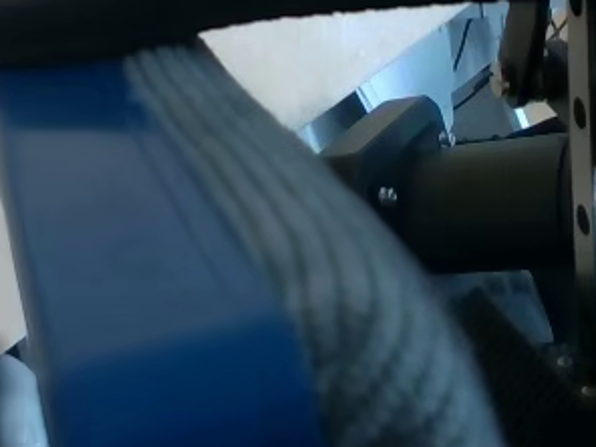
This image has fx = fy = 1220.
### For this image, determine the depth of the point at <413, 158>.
567 mm.

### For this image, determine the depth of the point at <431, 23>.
718 mm.

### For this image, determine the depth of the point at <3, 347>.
448 mm.

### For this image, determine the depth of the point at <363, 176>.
540 mm.

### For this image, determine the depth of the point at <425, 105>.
600 mm.

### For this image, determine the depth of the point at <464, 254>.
536 mm.

